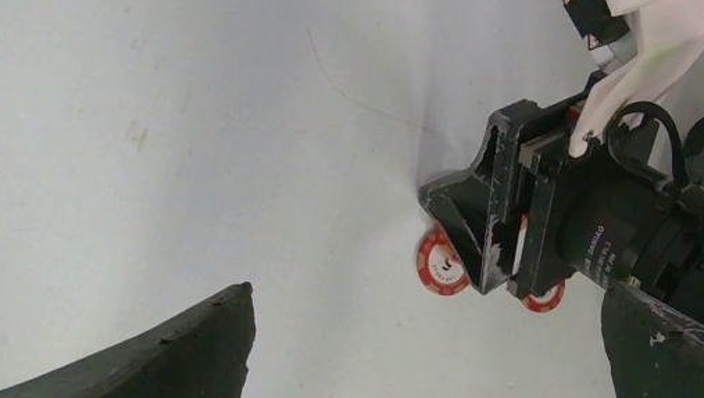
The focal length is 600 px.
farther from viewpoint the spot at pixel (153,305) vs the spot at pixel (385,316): The spot at pixel (385,316).
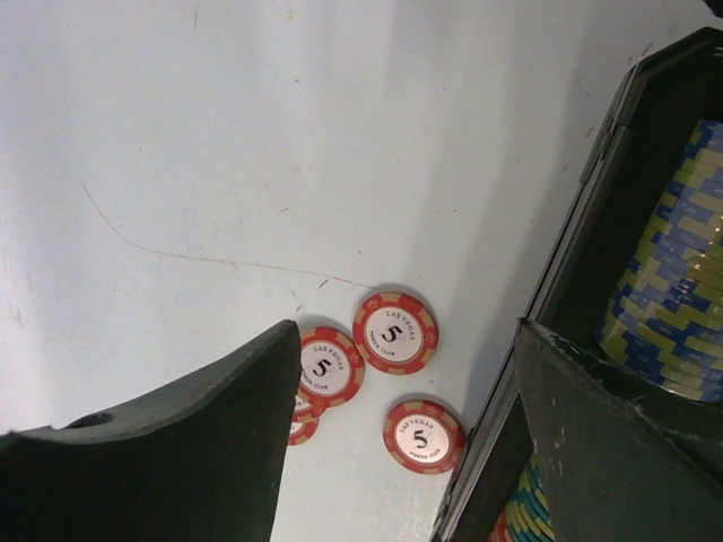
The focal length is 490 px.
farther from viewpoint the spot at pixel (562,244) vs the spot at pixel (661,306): The spot at pixel (562,244).
